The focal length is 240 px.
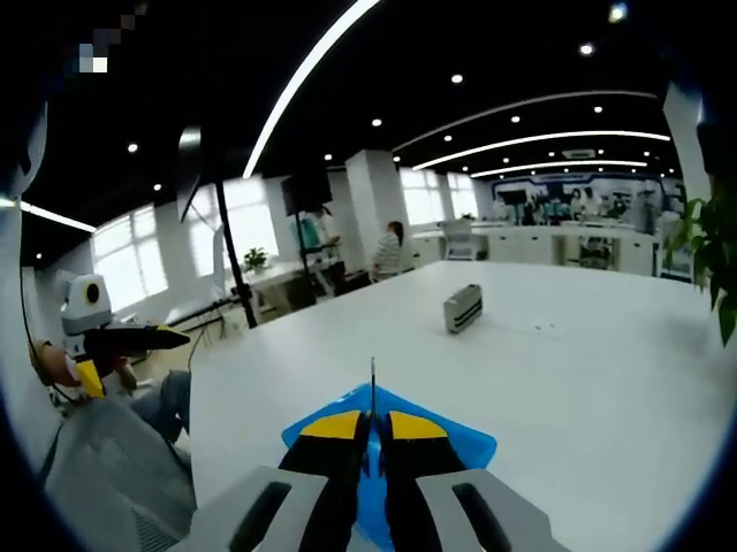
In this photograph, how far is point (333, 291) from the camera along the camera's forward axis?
2.483 meters

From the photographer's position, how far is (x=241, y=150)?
9.636 feet

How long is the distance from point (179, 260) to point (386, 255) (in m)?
3.662

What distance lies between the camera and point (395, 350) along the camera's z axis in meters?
0.442

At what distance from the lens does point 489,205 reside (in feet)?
19.309

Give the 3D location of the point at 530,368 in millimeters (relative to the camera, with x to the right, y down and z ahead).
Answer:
(233, 109, 292)

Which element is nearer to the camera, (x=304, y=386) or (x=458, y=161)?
(x=304, y=386)

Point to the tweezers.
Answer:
[373,388]

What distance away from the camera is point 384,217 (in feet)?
13.574

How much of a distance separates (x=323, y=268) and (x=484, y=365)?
2016mm

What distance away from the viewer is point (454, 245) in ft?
9.623

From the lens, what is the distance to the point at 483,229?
284.7 centimetres

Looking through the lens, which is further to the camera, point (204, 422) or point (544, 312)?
point (544, 312)

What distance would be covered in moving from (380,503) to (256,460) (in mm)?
159

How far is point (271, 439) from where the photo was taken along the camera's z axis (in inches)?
9.96

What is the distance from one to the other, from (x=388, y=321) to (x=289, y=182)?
1747 millimetres

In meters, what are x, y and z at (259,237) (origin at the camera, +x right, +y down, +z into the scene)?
(-2.093, -1.067, 4.122)

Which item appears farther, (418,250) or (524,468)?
(418,250)
